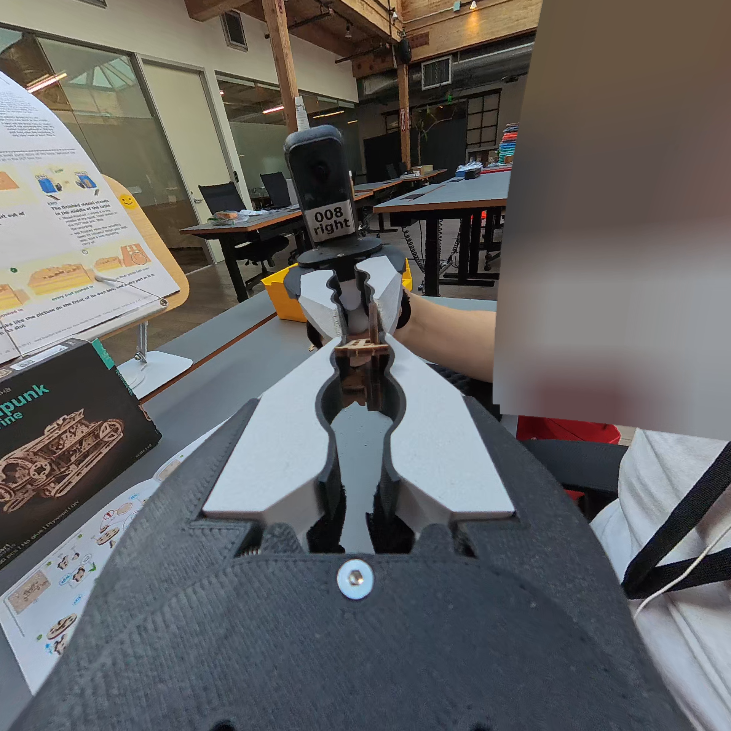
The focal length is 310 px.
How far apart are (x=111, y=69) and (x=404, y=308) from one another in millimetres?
5353

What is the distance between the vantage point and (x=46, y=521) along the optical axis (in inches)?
13.35

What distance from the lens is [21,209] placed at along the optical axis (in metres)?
0.419

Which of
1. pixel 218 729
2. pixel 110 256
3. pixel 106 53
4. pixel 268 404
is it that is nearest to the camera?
pixel 218 729

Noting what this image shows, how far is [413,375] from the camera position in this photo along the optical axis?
0.104 meters

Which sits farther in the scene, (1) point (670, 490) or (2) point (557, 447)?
(2) point (557, 447)

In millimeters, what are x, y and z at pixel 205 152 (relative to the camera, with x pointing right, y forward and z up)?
(-2330, 4453, 3093)

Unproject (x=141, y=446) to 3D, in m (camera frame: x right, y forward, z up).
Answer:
(-0.306, 0.420, -0.111)

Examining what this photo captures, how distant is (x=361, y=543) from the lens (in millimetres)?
296

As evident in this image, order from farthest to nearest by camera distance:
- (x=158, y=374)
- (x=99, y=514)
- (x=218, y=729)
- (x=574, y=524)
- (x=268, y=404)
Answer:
(x=158, y=374), (x=99, y=514), (x=268, y=404), (x=574, y=524), (x=218, y=729)

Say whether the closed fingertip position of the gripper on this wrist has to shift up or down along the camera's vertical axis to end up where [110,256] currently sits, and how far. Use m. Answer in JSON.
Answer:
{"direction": "up", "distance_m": 0.162}

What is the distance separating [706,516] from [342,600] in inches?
12.02

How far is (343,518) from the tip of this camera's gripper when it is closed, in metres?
0.241

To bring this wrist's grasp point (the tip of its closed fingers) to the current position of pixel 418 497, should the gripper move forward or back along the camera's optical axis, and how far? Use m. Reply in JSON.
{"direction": "back", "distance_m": 0.086}

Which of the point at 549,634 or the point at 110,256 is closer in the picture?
the point at 549,634

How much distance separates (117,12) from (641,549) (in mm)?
5728

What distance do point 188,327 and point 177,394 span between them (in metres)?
2.574

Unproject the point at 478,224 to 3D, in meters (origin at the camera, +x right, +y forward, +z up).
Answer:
(1.010, 2.752, 1.262)

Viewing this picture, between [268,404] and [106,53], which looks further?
[106,53]

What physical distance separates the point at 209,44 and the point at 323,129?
6201 millimetres

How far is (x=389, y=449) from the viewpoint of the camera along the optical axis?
78mm

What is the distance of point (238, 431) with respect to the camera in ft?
0.273

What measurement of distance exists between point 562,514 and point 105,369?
0.464 meters

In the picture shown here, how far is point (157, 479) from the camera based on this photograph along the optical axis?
0.384 metres

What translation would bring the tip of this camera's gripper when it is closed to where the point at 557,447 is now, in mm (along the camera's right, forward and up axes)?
(314, 346, -148)

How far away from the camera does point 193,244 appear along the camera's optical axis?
468.6 cm

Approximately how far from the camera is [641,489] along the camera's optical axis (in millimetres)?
279
